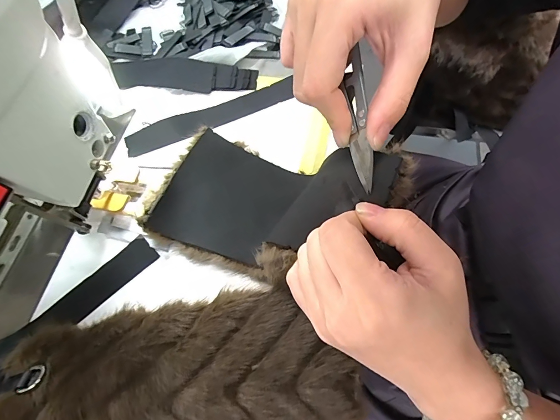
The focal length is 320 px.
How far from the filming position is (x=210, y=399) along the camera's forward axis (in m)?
0.23

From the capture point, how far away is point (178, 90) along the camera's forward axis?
1.246 ft

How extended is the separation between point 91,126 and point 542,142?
0.32 meters

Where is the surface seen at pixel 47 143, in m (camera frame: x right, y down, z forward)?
(-0.141, -0.041, 0.209)

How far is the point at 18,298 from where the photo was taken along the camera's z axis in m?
0.31

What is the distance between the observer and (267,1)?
0.43m

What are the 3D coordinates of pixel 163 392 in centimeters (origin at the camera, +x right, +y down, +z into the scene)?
(-8.3, 13.2, 23.9)

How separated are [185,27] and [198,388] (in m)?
0.41

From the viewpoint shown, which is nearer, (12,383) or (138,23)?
(12,383)

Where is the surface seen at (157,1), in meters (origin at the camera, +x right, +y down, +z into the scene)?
(-0.167, -0.289, 0.458)

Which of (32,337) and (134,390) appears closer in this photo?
(134,390)

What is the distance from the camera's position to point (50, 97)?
20.6cm

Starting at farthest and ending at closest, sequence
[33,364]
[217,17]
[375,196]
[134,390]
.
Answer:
[217,17]
[33,364]
[134,390]
[375,196]

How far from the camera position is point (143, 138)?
36.2 centimetres

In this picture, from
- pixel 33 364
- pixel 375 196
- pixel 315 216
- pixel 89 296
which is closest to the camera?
pixel 375 196

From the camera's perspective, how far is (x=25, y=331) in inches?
11.30

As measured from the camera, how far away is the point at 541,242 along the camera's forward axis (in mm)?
201

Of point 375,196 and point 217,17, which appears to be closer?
point 375,196

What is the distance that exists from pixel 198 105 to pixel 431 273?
32.2cm

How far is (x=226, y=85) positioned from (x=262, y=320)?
270 millimetres

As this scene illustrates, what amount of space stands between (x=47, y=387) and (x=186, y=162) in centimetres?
20.4

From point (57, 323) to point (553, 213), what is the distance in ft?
1.27

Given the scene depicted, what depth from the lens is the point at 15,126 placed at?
18.5 centimetres
